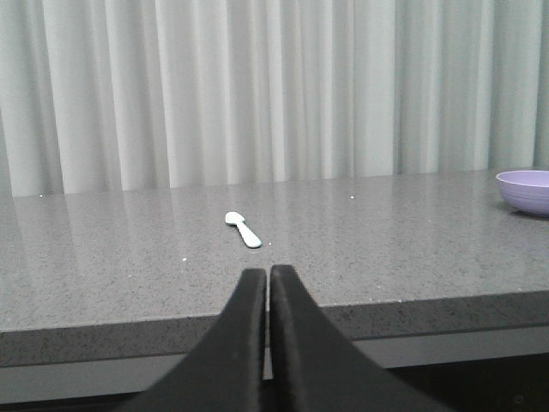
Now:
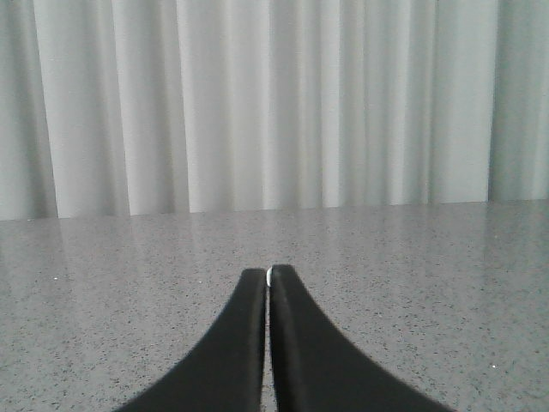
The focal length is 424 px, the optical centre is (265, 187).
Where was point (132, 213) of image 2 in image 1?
[124, 189]
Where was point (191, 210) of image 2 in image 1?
[171, 186]
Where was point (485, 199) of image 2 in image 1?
[392, 173]
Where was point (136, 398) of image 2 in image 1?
on the gripper
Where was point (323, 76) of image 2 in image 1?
[271, 81]
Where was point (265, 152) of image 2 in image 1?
[228, 139]
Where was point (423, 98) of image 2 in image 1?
[346, 97]
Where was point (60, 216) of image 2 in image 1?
[66, 192]
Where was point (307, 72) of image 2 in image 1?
[259, 78]
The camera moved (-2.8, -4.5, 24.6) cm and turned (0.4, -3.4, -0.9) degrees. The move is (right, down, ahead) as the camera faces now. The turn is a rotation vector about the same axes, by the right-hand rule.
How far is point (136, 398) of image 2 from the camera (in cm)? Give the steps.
Same point in image 1: it moves with the camera, so can't triangulate
Estimated depth ≈ 6.2 cm
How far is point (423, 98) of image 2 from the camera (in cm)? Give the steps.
Same point in image 1: (346, 97)
Lens distortion: small
Corrected for the turn = (346, 97) rotated by (-0.4, 3.4, 0.9) degrees = (374, 100)
Parallax in x = 374 - 423 = -49 px
Pixels from centre = 374 - 265 = 109 px
Depth = (focal length × move right - pixels from centre × move ahead) / parallax = (424 × (-2.8) - 109 × 24.6) / (-49) = (-1187.2 - 2681.4) / (-49) = -3868.6 / (-49) = 79.0 cm
